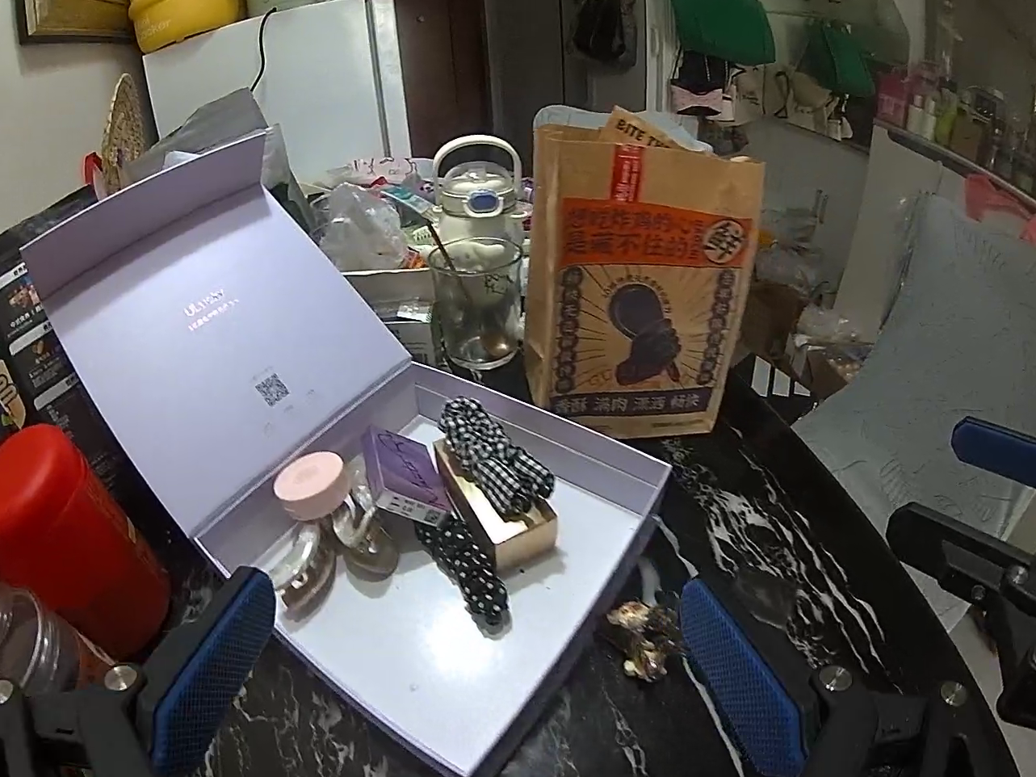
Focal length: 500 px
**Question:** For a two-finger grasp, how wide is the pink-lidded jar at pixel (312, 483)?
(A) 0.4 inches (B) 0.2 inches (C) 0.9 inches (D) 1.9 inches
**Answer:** D

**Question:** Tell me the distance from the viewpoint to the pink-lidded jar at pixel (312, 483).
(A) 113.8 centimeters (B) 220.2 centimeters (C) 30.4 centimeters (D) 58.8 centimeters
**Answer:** C

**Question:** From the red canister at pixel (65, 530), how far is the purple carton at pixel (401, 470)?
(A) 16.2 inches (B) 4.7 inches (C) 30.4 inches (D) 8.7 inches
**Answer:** D

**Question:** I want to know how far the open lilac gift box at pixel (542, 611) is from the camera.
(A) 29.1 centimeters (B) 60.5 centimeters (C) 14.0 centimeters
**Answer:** A

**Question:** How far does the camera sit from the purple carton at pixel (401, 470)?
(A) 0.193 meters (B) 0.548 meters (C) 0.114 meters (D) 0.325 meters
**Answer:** D

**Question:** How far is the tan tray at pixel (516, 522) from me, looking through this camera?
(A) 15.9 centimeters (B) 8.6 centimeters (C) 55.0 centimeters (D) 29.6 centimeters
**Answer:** D

